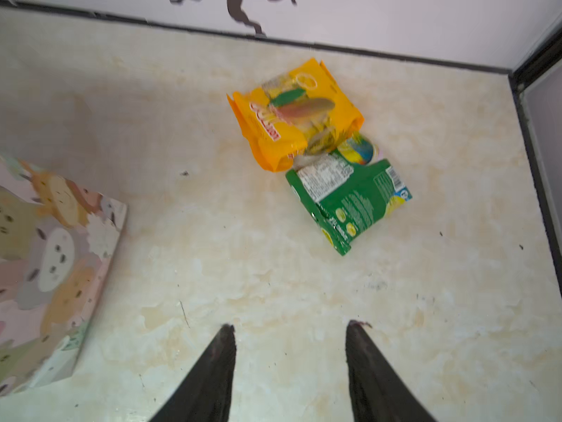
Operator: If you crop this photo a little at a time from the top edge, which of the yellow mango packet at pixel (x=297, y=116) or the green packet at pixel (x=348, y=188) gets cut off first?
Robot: the yellow mango packet
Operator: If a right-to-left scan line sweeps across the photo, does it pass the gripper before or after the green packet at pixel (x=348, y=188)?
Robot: after
